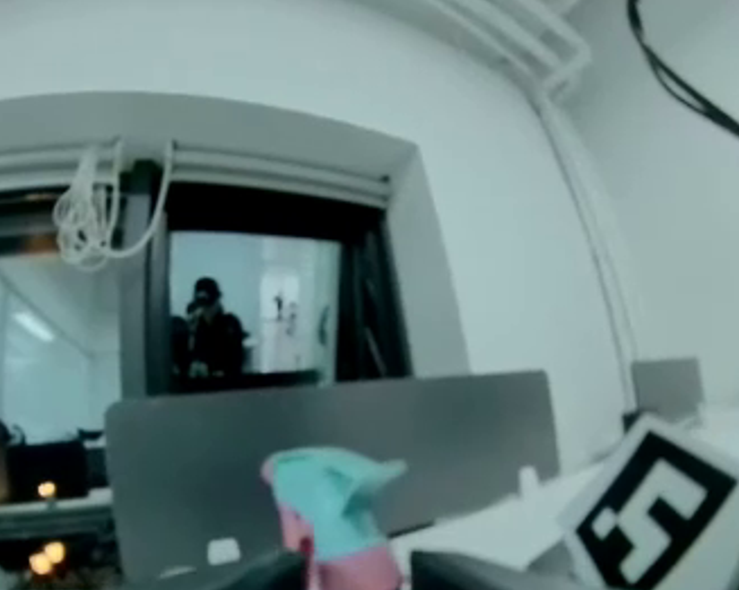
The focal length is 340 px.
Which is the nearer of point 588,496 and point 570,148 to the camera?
point 588,496

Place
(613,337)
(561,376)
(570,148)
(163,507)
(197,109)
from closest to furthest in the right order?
(163,507)
(197,109)
(561,376)
(613,337)
(570,148)

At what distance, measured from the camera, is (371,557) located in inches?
3.07

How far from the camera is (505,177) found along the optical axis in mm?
1316

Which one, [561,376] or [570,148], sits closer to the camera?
[561,376]

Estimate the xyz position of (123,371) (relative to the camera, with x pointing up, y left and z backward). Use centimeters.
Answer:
(-14.8, 56.1, -65.4)

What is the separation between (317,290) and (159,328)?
0.675 m

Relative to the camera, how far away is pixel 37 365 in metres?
0.810

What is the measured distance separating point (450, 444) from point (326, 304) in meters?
0.936

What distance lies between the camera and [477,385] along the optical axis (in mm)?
579

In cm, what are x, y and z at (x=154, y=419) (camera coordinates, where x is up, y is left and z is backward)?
(-14.2, 26.8, -35.5)

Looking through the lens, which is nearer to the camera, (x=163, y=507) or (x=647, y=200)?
(x=163, y=507)

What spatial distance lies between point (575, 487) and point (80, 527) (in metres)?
1.560

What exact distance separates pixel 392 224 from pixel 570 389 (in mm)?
829

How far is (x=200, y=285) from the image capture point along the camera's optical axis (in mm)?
1104

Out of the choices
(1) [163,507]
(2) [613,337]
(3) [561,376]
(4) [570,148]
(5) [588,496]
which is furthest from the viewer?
(4) [570,148]

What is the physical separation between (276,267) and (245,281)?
0.140 meters

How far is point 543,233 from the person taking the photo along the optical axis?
51.54 inches

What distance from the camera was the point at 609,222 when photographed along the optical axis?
5.259ft

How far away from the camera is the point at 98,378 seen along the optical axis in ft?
2.937

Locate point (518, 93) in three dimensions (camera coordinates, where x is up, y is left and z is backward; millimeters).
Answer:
(1204, -851, -1877)

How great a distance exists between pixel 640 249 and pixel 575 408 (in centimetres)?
107.6

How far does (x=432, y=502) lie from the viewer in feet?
1.512
